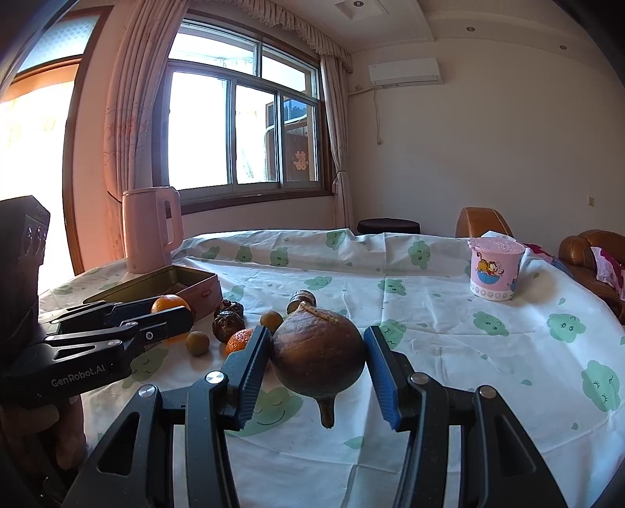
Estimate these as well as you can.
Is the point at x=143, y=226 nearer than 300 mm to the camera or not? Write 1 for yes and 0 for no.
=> 0
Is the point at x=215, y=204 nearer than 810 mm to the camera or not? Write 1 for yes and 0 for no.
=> 0
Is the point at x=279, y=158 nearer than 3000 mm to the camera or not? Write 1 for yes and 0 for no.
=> 1
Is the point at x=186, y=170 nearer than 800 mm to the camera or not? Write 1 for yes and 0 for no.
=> 0
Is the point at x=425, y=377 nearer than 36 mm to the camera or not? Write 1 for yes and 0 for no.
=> 0
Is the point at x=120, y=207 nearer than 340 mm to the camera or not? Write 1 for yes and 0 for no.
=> 0
